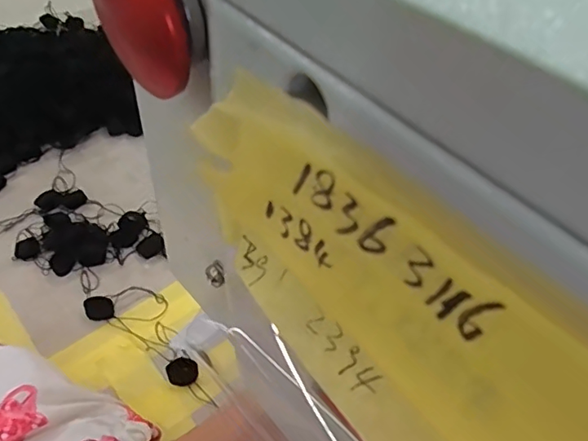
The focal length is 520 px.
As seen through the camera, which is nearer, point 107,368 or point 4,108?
point 107,368

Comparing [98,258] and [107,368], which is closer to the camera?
[107,368]

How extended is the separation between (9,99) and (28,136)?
0.115ft

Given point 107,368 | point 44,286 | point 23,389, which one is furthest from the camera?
point 44,286

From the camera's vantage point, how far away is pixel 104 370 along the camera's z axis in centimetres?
28.1

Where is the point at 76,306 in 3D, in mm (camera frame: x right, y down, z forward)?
(-131, 51, 312)

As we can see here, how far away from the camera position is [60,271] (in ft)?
1.05

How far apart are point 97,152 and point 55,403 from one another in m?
0.23

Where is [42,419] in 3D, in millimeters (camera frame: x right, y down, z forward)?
(-104, 82, 214)

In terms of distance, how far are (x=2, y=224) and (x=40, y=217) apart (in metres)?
0.03

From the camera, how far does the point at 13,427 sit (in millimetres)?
204

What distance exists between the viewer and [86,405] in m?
0.23

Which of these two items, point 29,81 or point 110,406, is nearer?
point 110,406

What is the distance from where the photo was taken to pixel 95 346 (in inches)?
11.53

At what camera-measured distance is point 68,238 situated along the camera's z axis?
0.33 meters

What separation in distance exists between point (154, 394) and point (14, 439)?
0.257ft

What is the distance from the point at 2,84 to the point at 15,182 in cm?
8.8

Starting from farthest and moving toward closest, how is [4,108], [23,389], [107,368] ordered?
[4,108] → [107,368] → [23,389]

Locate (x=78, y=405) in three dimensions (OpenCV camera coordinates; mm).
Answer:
(-95, 81, 228)

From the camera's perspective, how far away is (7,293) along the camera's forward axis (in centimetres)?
31.3

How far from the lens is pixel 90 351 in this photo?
29.0cm

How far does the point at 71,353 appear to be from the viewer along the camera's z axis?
0.29 m
